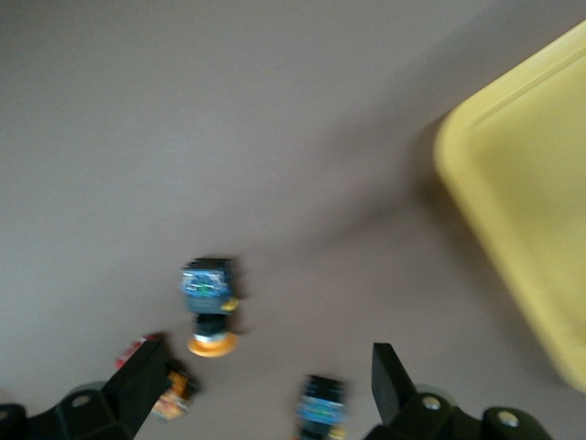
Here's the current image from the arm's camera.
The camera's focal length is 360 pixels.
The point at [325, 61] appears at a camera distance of 26 cm.
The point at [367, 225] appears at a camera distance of 29 cm.
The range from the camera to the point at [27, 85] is 29 cm.
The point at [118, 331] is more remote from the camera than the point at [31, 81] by 5 cm.
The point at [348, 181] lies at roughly 28 cm from the camera.
